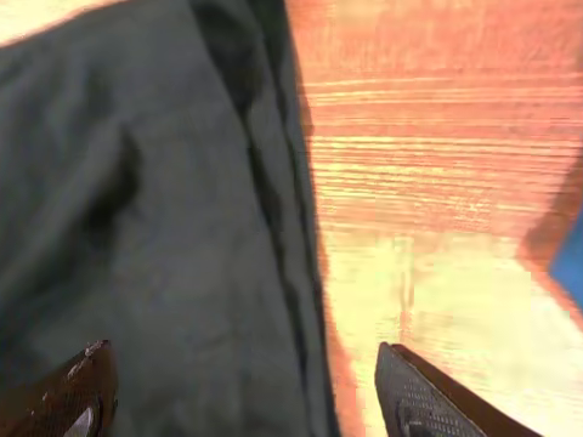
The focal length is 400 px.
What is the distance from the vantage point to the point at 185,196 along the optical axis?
0.199m

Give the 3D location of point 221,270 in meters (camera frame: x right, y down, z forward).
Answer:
(-0.035, 0.025, 0.192)

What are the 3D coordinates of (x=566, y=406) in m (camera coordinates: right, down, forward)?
(0.105, 0.072, 0.161)

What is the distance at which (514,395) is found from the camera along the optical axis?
165mm

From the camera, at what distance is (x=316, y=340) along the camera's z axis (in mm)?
181

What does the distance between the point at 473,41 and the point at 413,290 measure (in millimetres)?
111

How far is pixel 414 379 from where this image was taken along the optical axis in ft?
0.260

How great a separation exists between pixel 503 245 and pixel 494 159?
36 mm

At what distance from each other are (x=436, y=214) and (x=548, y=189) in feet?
0.142

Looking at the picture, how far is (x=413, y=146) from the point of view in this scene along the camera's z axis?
180 mm

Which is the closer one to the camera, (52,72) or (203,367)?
(203,367)

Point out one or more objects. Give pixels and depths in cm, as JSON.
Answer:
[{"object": "shorts", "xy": [289, 244], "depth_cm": 18.6}]

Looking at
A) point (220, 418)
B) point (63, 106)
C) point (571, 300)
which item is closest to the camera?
point (571, 300)

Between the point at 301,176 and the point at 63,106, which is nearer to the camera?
the point at 301,176

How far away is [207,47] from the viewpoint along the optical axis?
0.203 metres

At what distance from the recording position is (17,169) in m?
0.221

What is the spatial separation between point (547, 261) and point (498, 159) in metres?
0.045

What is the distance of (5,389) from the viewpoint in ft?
0.691
